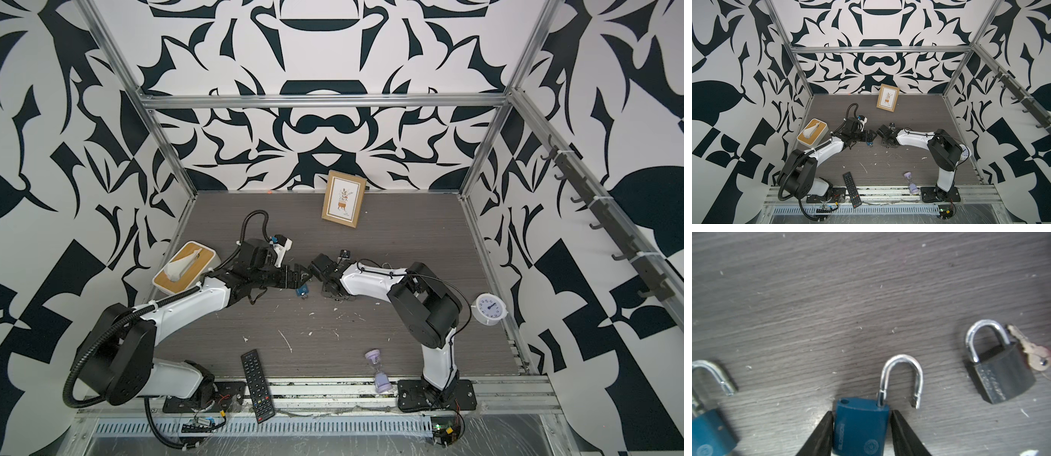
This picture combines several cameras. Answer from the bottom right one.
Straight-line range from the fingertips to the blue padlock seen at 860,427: 12 mm.
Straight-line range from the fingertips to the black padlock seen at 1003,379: 97 mm.
